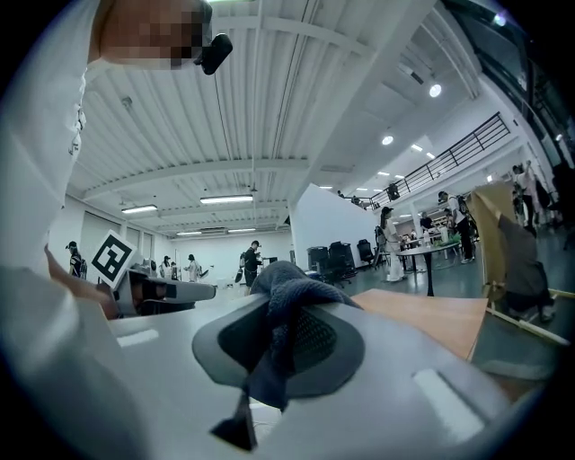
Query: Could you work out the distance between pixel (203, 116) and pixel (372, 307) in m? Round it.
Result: About 2.6 meters.
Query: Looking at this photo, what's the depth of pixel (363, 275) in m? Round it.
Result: About 3.7 meters.
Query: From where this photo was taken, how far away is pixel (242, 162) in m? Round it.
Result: About 2.2 meters.
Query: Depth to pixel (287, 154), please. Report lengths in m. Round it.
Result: About 2.2 meters.
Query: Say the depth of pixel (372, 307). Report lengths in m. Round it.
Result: About 0.8 meters.
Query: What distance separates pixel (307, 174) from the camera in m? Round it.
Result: About 2.5 meters.
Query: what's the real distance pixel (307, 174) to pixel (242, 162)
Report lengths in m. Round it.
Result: About 1.2 meters.
